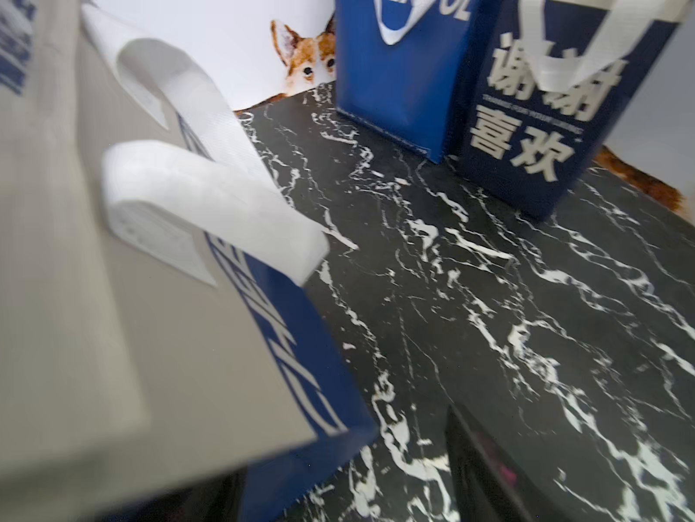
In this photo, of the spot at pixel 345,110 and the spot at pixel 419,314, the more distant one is the spot at pixel 345,110.
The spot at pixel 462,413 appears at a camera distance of 0.086 m.
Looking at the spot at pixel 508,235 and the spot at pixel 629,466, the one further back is the spot at pixel 508,235.
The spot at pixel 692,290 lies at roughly 0.285 m from the camera.
